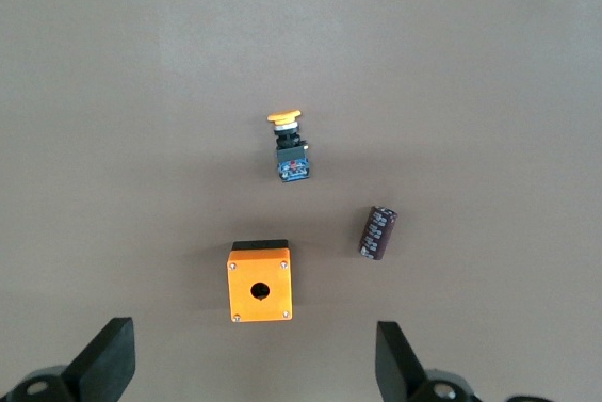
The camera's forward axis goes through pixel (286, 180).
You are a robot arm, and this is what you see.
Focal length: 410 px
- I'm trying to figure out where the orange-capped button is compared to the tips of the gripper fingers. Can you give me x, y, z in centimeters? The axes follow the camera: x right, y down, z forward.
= (1.4, -10.5, 31.2)
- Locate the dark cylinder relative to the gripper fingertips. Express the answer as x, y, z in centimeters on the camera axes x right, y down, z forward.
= (12.3, 0.3, 34.2)
